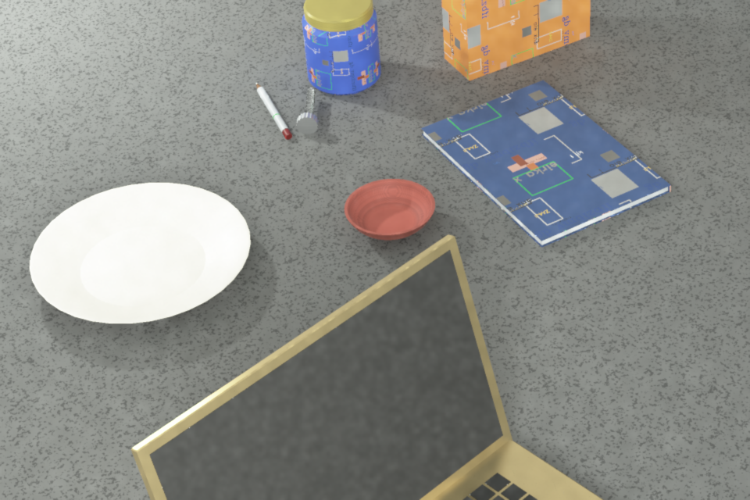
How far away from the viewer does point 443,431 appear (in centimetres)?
162.0

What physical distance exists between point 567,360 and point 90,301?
0.479 meters

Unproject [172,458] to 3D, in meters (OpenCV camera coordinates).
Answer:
(-0.155, 0.159, 1.436)

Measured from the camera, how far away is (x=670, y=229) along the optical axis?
1.910 m

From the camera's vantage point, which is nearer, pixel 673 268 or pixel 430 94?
pixel 673 268

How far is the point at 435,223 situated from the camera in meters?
1.943

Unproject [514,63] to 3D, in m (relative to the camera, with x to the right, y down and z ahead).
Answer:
(0.160, -0.214, 2.158)

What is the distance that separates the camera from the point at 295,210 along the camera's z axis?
1975mm

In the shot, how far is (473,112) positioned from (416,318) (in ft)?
1.793

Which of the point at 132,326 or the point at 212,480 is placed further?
the point at 132,326

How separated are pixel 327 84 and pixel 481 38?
0.594ft

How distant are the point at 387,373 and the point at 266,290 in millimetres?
341

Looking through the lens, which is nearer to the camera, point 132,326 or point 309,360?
point 309,360

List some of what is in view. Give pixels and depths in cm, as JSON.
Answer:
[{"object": "bowl", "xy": [390, 208], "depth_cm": 196.0}, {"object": "plate", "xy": [140, 253], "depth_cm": 193.0}]

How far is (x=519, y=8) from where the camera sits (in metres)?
2.115

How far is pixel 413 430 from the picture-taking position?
1.597 meters

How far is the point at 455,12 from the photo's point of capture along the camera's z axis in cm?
210.6

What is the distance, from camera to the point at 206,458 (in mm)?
1458
